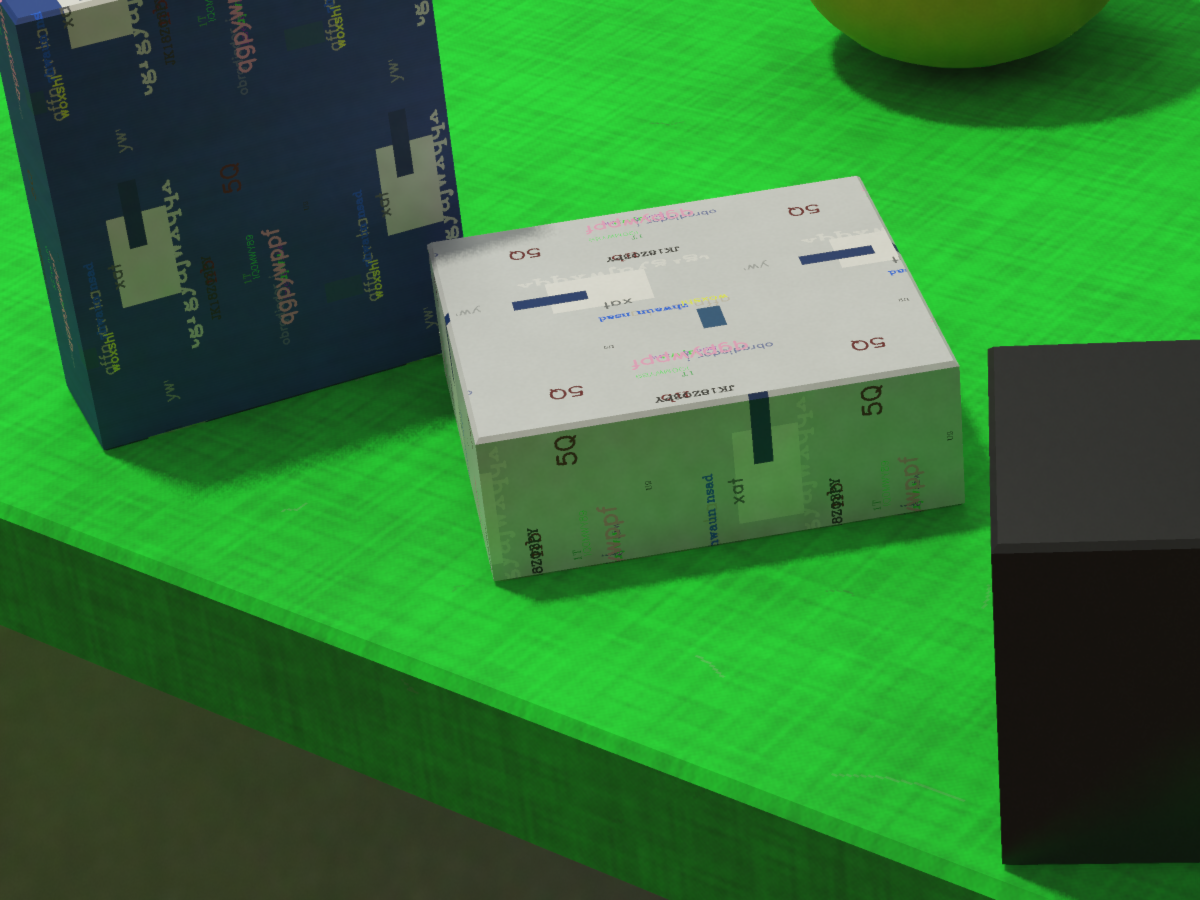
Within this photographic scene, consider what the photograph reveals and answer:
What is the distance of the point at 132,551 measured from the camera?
548mm

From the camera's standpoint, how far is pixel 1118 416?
0.449m

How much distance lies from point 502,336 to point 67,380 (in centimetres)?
10.1

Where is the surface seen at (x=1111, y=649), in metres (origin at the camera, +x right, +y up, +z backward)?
(0.070, -0.027, -0.430)

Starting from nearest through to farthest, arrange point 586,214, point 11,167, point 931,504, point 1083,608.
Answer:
1. point 1083,608
2. point 931,504
3. point 586,214
4. point 11,167

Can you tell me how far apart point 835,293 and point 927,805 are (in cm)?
11.2

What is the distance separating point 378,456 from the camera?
1.861 feet

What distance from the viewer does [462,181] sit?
66.0cm

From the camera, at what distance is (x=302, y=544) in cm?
54.4

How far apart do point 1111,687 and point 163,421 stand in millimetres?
214

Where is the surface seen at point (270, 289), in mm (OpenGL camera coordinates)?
(-61, 29, -575)

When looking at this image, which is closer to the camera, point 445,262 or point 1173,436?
point 1173,436

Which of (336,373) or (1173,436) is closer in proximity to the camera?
(1173,436)

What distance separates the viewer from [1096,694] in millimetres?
434

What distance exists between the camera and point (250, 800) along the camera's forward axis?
1.240 metres

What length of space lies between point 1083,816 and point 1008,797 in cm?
1.1

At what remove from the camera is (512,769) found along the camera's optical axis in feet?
1.660

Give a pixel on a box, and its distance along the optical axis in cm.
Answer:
[694,377], 52.3 cm
